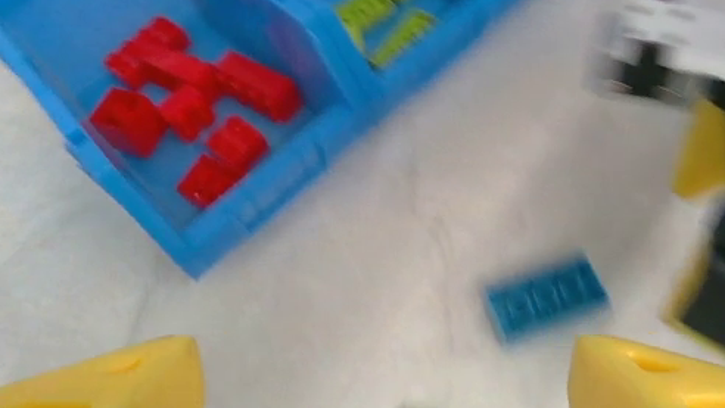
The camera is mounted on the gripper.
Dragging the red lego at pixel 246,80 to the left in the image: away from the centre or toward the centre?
away from the centre
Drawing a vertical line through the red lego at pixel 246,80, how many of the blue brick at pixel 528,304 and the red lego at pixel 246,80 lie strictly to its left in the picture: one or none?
none
